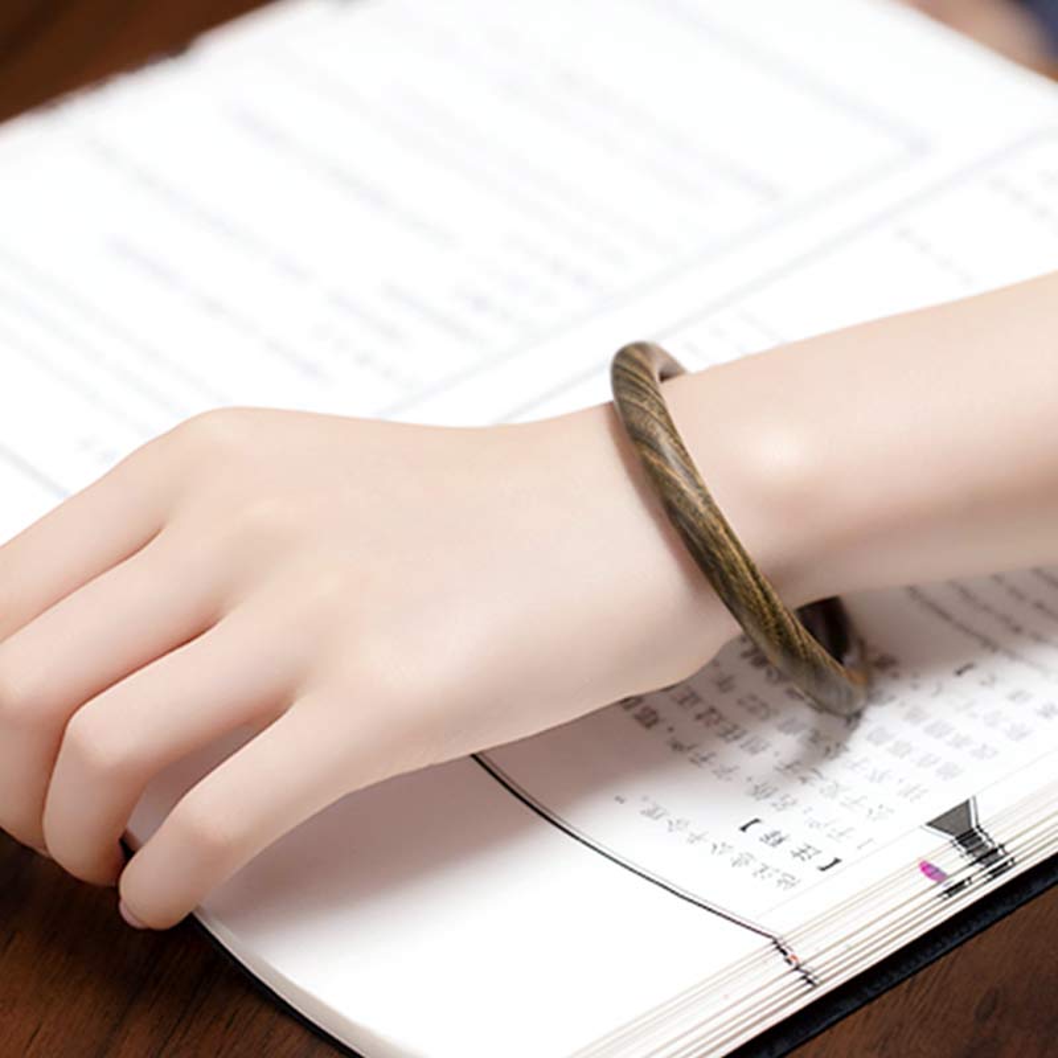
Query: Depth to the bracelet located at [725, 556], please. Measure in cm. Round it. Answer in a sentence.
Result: In camera coordinates, the bracelet located at [725, 556] has a depth of 42cm.
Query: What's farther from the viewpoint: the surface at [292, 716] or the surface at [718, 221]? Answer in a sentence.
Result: Between the surface at [292, 716] and the surface at [718, 221], the greater distance from the camera belongs to the surface at [718, 221].
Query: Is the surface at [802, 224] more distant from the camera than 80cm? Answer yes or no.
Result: No.
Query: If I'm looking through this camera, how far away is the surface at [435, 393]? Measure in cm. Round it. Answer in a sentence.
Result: The camera sees the surface at [435, 393] at a depth of 52cm.
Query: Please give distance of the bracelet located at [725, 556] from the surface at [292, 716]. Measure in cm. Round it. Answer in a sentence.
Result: The distance separating the bracelet located at [725, 556] and the surface at [292, 716] is roughly 7cm.
